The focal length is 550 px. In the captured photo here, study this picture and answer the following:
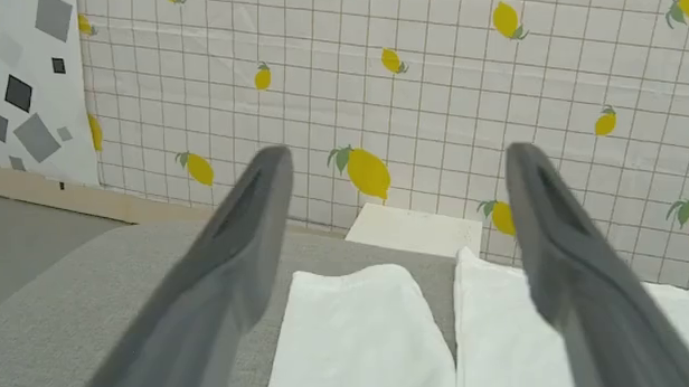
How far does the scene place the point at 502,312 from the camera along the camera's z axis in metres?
0.392

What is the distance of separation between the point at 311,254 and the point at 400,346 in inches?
5.19

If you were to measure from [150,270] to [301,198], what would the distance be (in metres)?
0.587

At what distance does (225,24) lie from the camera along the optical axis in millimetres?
984

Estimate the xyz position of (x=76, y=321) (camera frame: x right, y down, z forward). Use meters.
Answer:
(-0.180, 0.085, 0.391)

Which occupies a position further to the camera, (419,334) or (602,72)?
(602,72)

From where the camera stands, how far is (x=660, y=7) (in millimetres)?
783

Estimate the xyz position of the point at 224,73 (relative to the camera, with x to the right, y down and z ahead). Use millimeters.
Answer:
(-225, -227, 1025)

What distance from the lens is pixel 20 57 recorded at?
1.132m

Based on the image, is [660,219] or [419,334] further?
[660,219]

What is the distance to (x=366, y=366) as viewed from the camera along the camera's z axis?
13.63 inches

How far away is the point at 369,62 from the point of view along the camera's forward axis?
94.1cm

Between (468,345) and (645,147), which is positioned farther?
(645,147)

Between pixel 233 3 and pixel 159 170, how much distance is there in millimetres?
394

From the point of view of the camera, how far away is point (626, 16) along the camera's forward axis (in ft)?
2.626

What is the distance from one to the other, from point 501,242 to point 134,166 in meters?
0.755

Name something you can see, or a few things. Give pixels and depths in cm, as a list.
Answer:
- lemon-print panel [445, 43]: 89.3 cm

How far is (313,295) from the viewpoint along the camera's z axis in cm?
41.3
